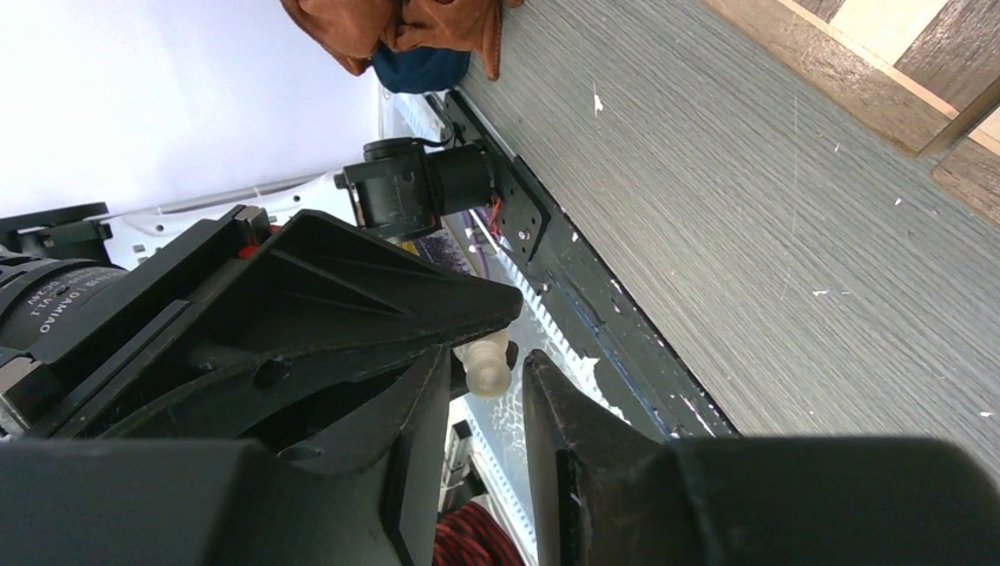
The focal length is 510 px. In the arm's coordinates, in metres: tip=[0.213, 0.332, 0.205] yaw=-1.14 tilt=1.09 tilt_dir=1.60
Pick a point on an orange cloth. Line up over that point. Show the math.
Orange cloth: at (453, 24)
Where the gripper would land: (852, 223)
Error right in the picture ≈ -0.300 m
Error up in the picture ≈ 0.073 m
Picture right, in the arm's axes = (cos(yaw), sin(yaw)) = (cos(-1.14), sin(-1.14)) = (0.418, -0.909)
Picture up, in the arm's axes = (-sin(yaw), cos(yaw)) = (0.909, 0.418)
Move = error right × picture right + error up × picture up = -0.300 × (0.418, -0.909) + 0.073 × (0.909, 0.418) = (-0.059, 0.303) m
Goal = tip + move = (0.213, 0.332) + (-0.059, 0.303) = (0.154, 0.635) m
Length of the move = √((-0.059)² + 0.303²) = 0.309 m
Lined up already (within 0.02 m)? 0.309 ≥ 0.02, so no
